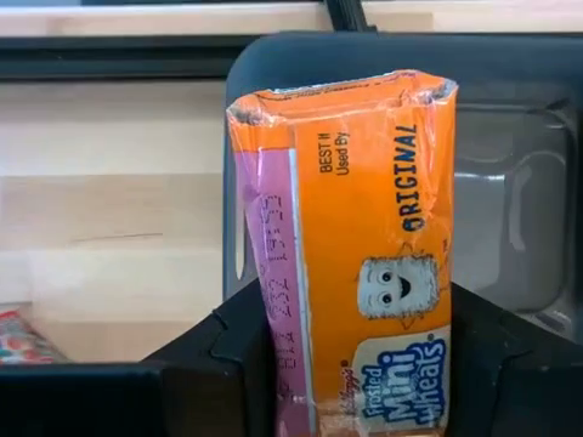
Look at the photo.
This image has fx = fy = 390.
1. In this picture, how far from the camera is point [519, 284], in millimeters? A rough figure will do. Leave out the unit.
231
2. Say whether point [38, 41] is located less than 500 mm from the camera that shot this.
Yes
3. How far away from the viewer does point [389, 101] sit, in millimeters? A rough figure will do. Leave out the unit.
64
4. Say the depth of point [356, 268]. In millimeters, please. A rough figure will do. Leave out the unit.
66
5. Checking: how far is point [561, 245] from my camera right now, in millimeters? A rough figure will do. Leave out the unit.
226
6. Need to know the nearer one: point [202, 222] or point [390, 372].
point [390, 372]
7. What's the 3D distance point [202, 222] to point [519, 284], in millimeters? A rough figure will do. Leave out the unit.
195
